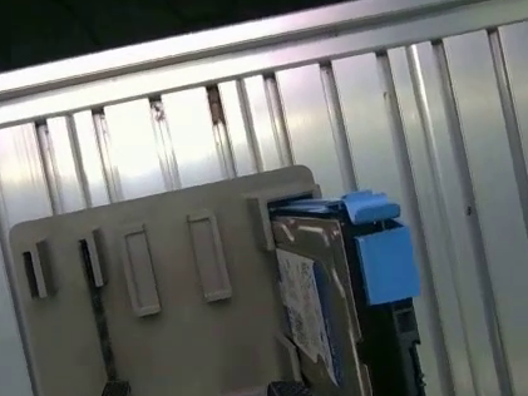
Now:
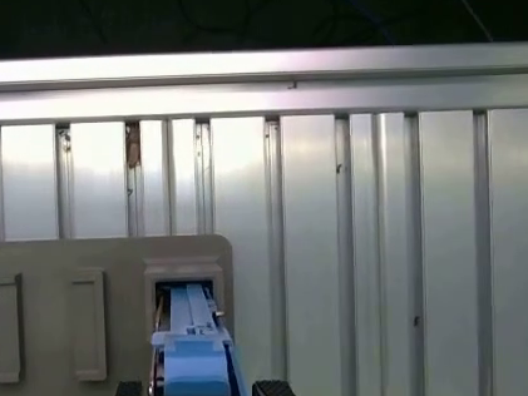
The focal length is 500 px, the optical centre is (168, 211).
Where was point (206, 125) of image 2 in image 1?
[271, 79]
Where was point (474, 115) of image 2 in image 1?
[488, 34]
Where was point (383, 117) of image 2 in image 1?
[414, 47]
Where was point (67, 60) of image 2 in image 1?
[149, 44]
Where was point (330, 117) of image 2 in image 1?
[371, 54]
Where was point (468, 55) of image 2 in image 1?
out of view
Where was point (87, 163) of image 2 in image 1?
[179, 126]
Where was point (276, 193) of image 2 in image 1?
[338, 124]
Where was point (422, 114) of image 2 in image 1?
[445, 40]
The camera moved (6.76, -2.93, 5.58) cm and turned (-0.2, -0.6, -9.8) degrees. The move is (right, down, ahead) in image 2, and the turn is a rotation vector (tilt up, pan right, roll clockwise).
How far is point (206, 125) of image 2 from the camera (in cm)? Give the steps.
Same point in image 1: (271, 79)
Lens distortion: small
Without the rotation = (271, 79) rotated by (0.2, 0.6, 9.8) degrees = (298, 97)
Shift in x = 298 - 206 = 92 px
Pixels from centre = 298 - 168 = 130 px
Depth = (focal length × move right - pixels from centre × move ahead) / shift = (500 × 6.76 - 130 × 5.58) / 92 = (3380 - 725.4) / 92 = 2654.6 / 92 = 28.9 cm
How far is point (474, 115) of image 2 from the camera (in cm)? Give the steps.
Same point in image 1: (488, 34)
Lens distortion: small
Without the rotation = (488, 34) rotated by (0.2, 0.6, 9.8) degrees = (522, 89)
Shift in x = 522 - 474 = 48 px
Pixels from centre = 522 - 168 = 354 px
Depth = (focal length × move right - pixels from centre × move ahead) / shift = (500 × 6.76 - 354 × 5.58) / 48 = (3380 - 1975.32) / 48 = 1404.68 / 48 = 29.3 cm
